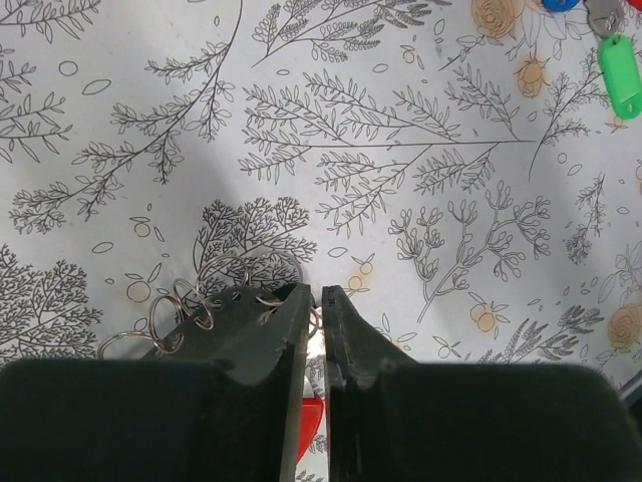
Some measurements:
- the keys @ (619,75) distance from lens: 224 mm
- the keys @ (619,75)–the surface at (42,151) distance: 297 mm
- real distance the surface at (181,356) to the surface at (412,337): 112 mm
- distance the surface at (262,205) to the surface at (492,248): 125 mm
